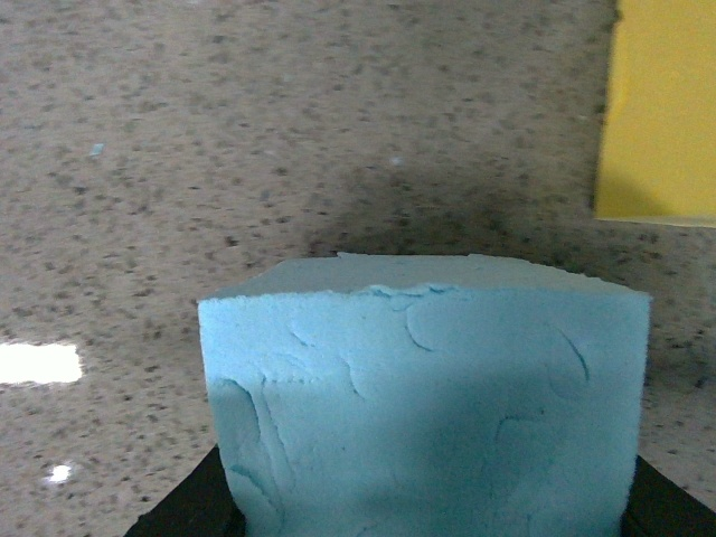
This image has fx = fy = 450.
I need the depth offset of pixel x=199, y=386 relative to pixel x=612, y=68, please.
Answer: 2.4cm
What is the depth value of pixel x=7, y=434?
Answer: 14.1cm
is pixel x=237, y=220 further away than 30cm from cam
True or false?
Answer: false
